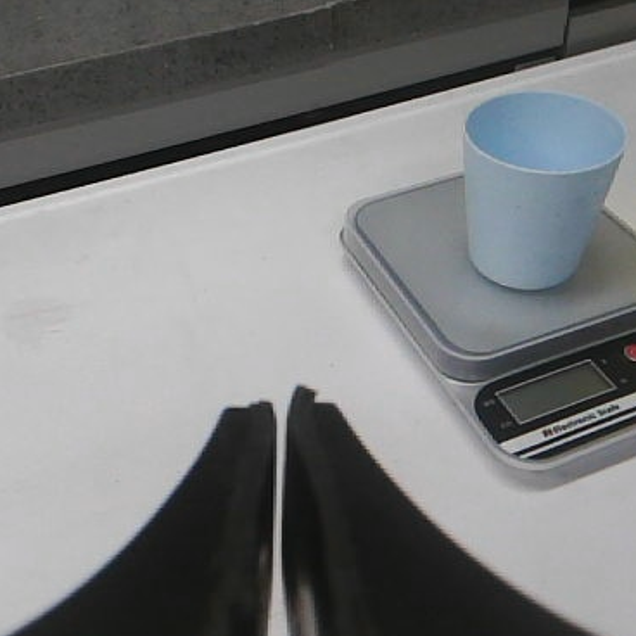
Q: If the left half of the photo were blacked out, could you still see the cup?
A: Yes
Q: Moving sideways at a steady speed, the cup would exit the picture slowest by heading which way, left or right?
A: Left
